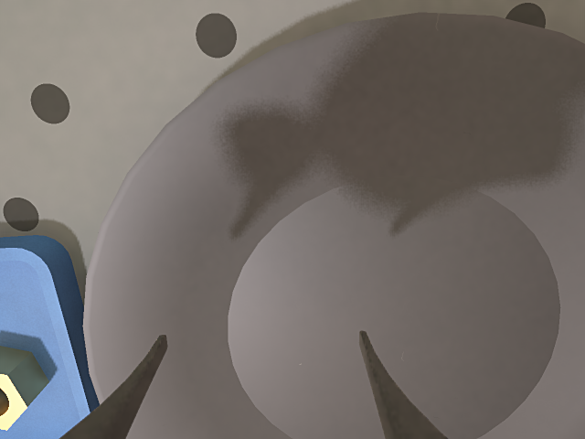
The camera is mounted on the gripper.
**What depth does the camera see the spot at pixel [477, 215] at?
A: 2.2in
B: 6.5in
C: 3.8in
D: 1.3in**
B

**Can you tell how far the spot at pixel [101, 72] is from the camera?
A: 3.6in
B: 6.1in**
B

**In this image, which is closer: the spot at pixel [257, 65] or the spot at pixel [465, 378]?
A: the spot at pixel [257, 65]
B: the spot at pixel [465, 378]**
A

